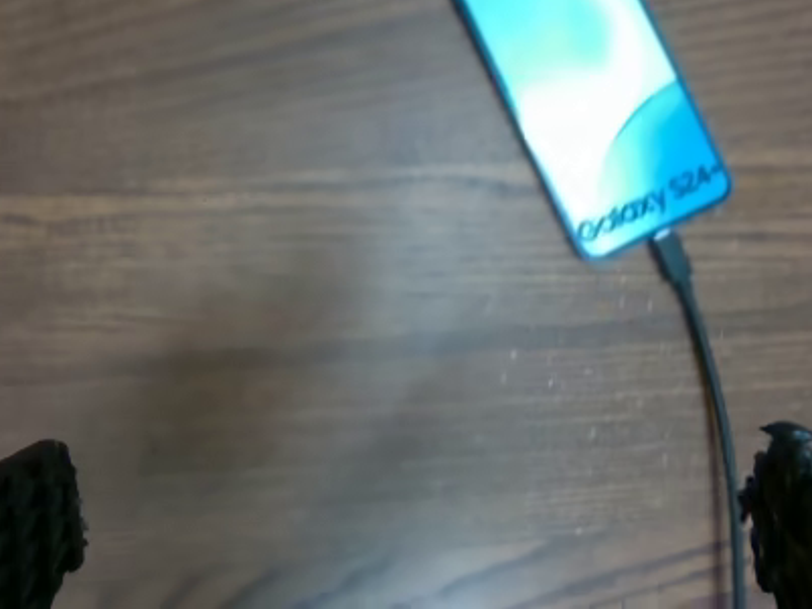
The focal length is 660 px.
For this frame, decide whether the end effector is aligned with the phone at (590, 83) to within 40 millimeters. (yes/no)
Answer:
no
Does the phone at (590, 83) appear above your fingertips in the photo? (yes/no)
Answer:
yes
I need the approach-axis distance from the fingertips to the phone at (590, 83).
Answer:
roughly 0.217 meters
